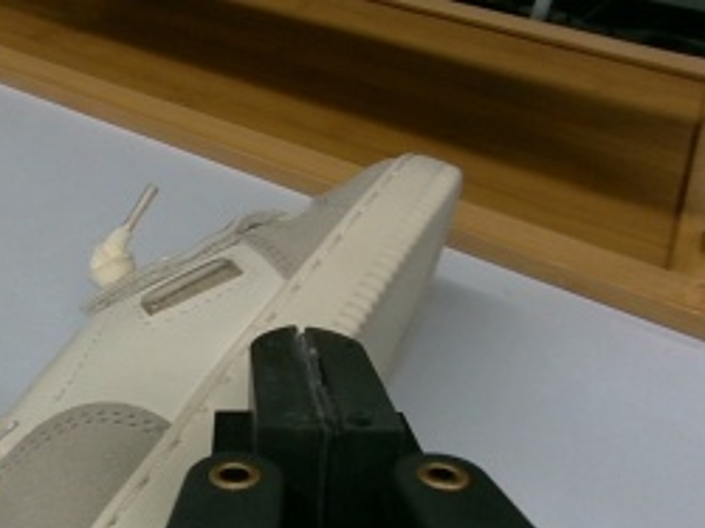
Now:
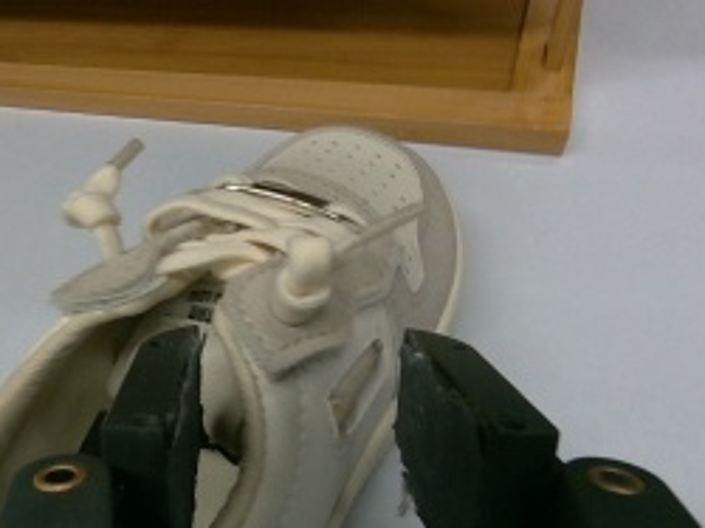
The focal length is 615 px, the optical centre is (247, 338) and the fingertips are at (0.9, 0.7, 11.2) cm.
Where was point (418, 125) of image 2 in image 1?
[582, 279]
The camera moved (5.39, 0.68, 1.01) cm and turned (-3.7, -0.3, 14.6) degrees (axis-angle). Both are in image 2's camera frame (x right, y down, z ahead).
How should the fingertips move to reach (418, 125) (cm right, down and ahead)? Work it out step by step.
In image 1: (582, 279)
Lens distortion: small
Without the rotation = (582, 279) rotated by (3.7, 0.3, -14.6) degrees = (559, 154)
Shift in x = 559 − 418 = 141 px
Pixels from centre = 559 − 247 = 312 px
Depth = (focal length × move right − pixels from centre × move ahead) / shift = (615 × 5.39 − 312 × 1.01) / 141 = (3314.85 − 315.12) / 141 = 2999.73 / 141 = 21.3 cm
Right of the camera = (x − centre x) × depth / focal length = (418 − 247) × 21.3 / 615 = 5.9 cm
Down from the camera = (y − centre y) × depth / focal length = (125 − 338) × 21.3 / 615 = -7.4 cm
Offset = (right, down, depth) − fingertips = (5.9, -7.4, 21.3) − (0.9, 0.7, 11.2) = (5.0, -8.1, 10.1) cm
Between the fingers? no
